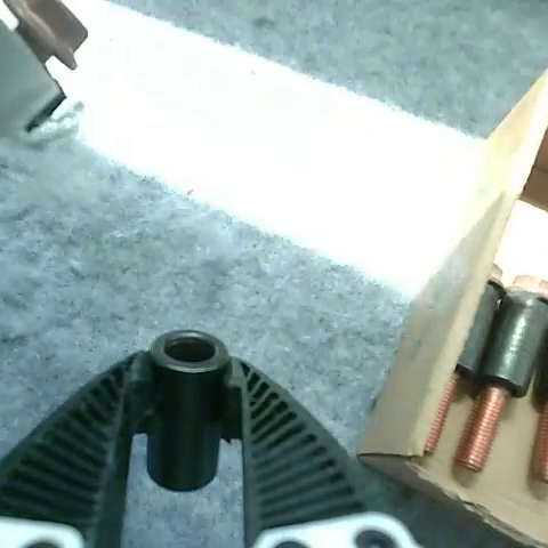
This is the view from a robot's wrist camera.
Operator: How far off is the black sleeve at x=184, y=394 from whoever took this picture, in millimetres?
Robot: 106
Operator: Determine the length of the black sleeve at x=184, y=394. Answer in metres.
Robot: 0.04
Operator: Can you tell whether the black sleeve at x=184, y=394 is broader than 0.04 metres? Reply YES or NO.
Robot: NO.
